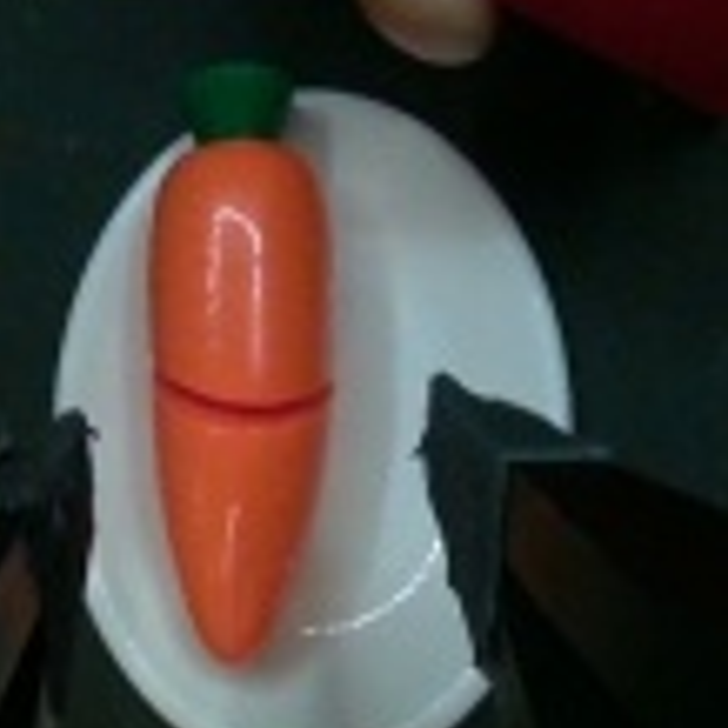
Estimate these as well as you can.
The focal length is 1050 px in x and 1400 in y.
Q: Give me the depth of the spot at pixel (x=377, y=510). Give it in centimeters. Roughly is fine. Number only.
A: 20
Q: How far back from the lens is the spot at pixel (x=450, y=223), in centimeters? Roughly is fine. Number only.
A: 20
Q: What is the Euclidean distance between the spot at pixel (x=310, y=611) and the spot at pixel (x=123, y=343), in centimeters? Roughly is fine. Number only.
A: 5
